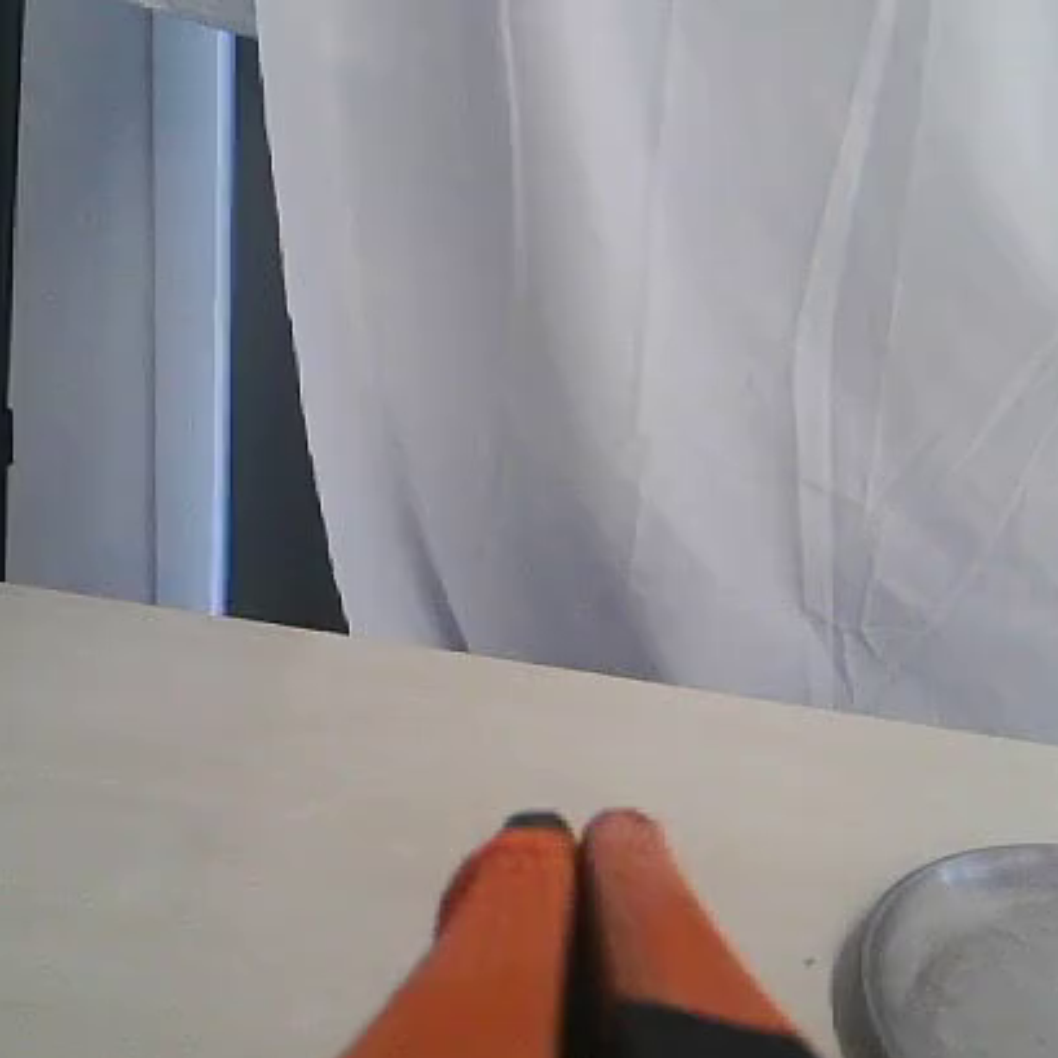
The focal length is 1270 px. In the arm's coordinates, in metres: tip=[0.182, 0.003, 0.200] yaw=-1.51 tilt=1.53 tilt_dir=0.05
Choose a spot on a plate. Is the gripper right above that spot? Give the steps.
Plate: pixel (1038, 997)
Going straight down, the gripper lands: below the picture
Offset right in the picture ≈ 0.190 m
Offset up in the picture ≈ 0.254 m
Picture right, in the arm's axes = (cos(yaw), sin(yaw)) = (cos(-1.51), sin(-1.51)) = (0.061, -0.998)
Picture up, in the arm's axes = (-sin(yaw), cos(yaw)) = (0.998, 0.061)
Move = offset right * picture right + offset up * picture up = 0.190 * (0.061, -0.998) + 0.254 * (0.998, 0.061) = (0.265, -0.174) m
Goal = tip + move = (0.182, 0.003) + (0.265, -0.174) = (0.447, -0.171) m
Distance to move = sqrt(0.265^2 + (-0.174)^2) = 0.317 m
Lined up (within 0.02 m)? 0.317 >= 0.02, so no
